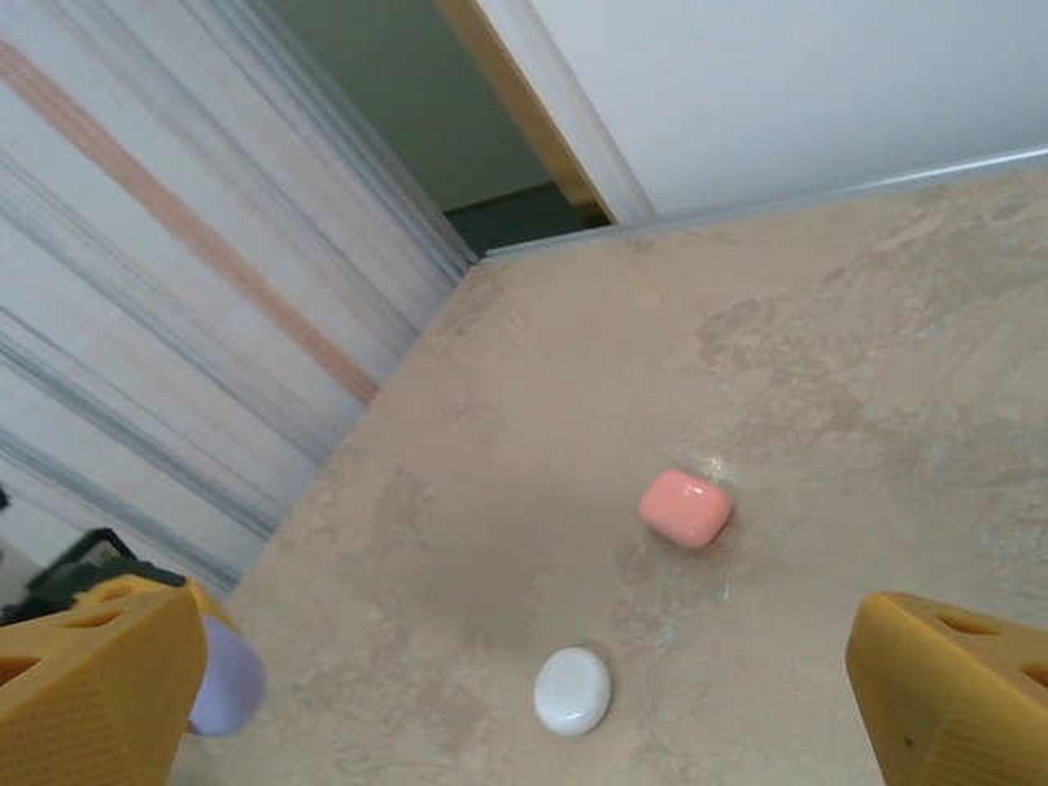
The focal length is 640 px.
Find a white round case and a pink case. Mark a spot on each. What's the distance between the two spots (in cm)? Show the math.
White round case: at (573, 690), depth ≈ 38.0 cm
Pink case: at (683, 508), depth ≈ 41.7 cm
Difference across the image ≈ 12.6 cm
Depth difference = 41.7 − 38.0 = 3.7 cm
Distance = √(difference across the image² + depth difference²) = √(12.6² + 3.7²) = 13.1 cm
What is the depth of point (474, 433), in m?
0.654
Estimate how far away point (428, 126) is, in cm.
316.7
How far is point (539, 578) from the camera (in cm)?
47.7
